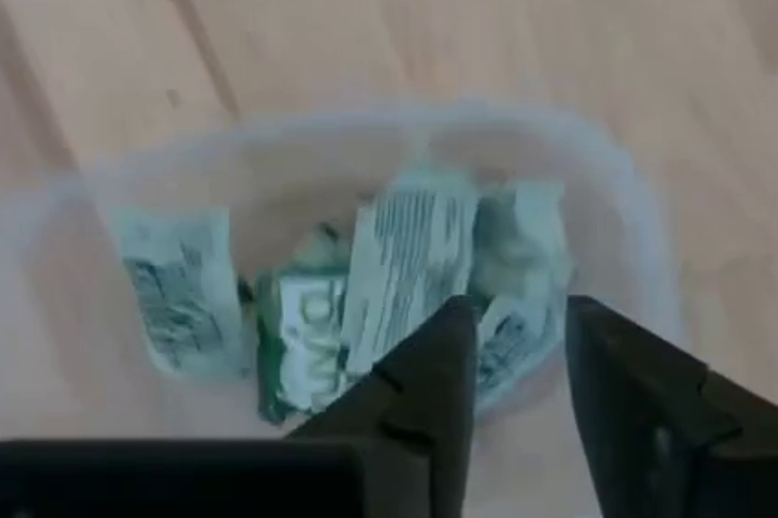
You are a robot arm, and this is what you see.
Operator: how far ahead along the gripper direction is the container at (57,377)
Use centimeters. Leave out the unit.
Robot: 4
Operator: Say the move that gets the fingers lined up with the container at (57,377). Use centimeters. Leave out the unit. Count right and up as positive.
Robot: [-13, -5]
